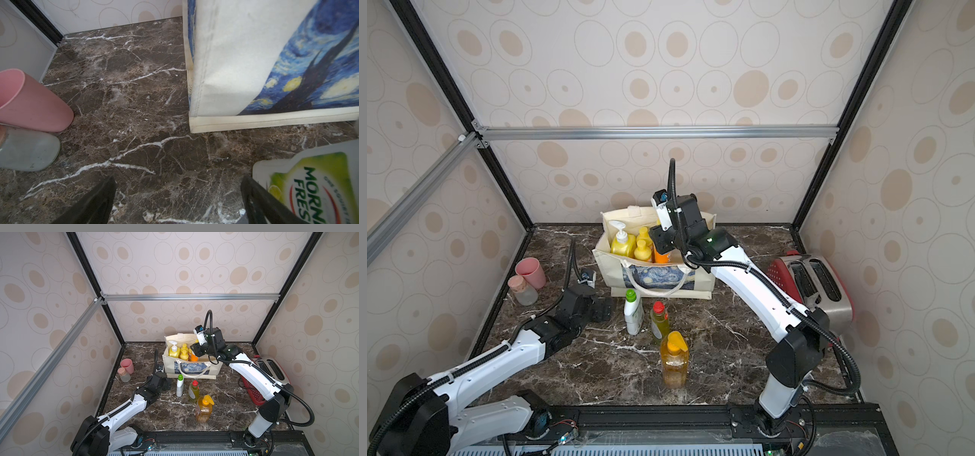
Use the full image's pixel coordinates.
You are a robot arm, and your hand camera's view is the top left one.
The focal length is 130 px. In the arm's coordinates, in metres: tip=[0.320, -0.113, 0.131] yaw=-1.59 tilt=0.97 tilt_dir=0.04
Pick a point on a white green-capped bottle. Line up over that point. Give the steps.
White green-capped bottle: pixel (310, 184)
Spot straight below the gripper: (184, 183)
Offset right in the image ≈ 0.108 m
Offset up in the image ≈ -0.002 m
Image right, in the arm's axes = (cos(yaw), sin(yaw)) = (cos(-1.59), sin(-1.59)) = (-0.019, -1.000)
Image up, in the arm's axes = (-sin(yaw), cos(yaw)) = (1.000, -0.019)
Move = offset right × image right + offset up × image up = 0.108 × (-0.019, -1.000) + (-0.002) × (1.000, -0.019) = (-0.004, -0.108) m
Target = tip + move = (0.320, -0.113) + (-0.004, -0.108) = (0.316, -0.221) m
Distance to move = √((-0.004)² + (-0.108)²) = 0.108 m
Lined up before moving (within 0.02 m)? 0.108 ≥ 0.02, so no
